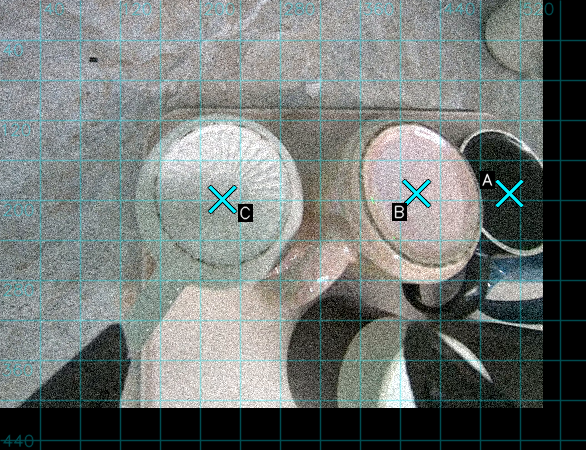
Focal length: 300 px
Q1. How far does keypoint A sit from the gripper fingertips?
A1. Approx. 19.6 cm

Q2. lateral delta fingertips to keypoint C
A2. 2.3 cm to the left

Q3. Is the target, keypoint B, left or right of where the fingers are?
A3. Right

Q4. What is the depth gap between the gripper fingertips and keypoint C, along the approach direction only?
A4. Approx. 7.3 cm

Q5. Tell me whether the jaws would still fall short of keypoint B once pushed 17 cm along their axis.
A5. No

